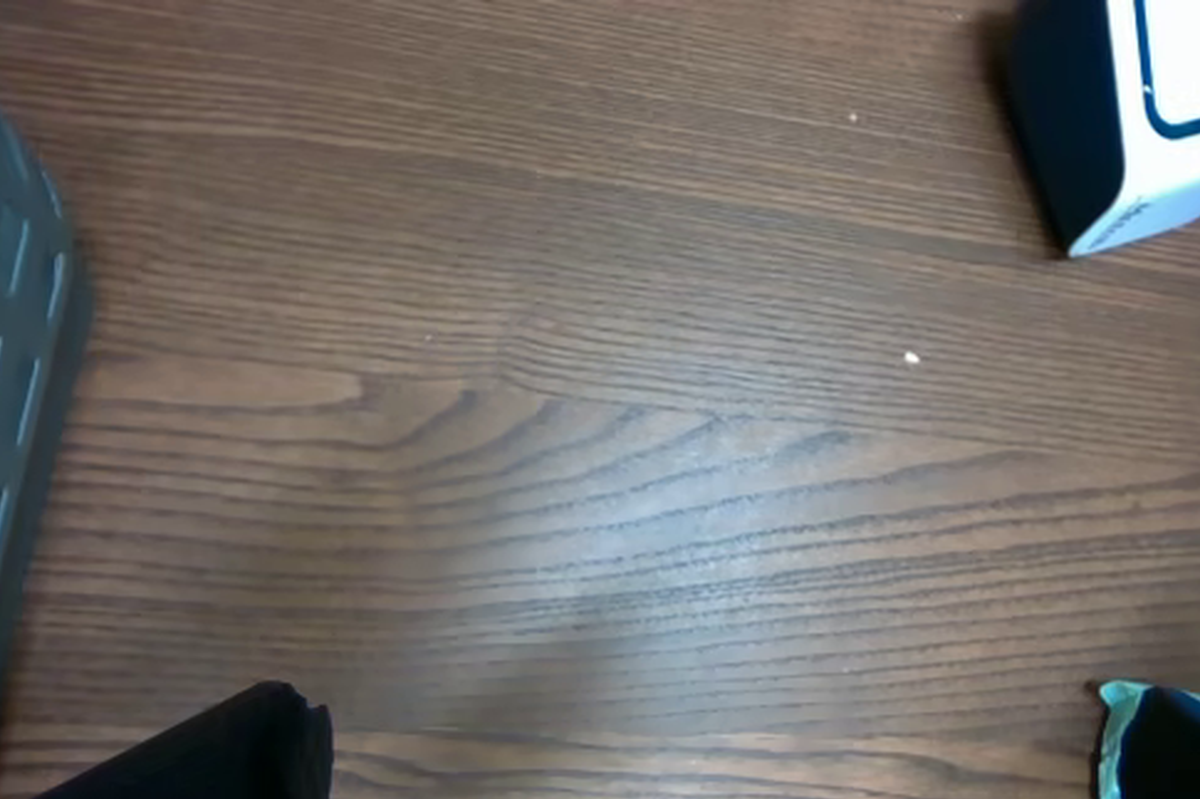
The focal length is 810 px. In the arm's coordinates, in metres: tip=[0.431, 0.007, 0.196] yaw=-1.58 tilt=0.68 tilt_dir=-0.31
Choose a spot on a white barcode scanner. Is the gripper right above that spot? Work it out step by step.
White barcode scanner: at (1149, 77)
Where the gripper would land: (563, 646)
Error right in the picture ≈ 0.206 m
Error up in the picture ≈ 0.213 m
Picture right, in the arm's axes = (cos(yaw), sin(yaw)) = (cos(-1.58), sin(-1.58)) = (-0.009, -1.000)
Picture up, in the arm's axes = (-sin(yaw), cos(yaw)) = (1.000, -0.009)
Move = error right * picture right + error up * picture up = 0.206 * (-0.009, -1.000) + 0.213 * (1.000, -0.009) = (0.211, -0.208) m
Target = tip + move = (0.431, 0.007) + (0.211, -0.208) = (0.642, -0.201) m
Distance to move = sqrt(0.211^2 + (-0.208)^2) = 0.296 m
Lined up (within 0.02 m)? 0.296 >= 0.02, so no
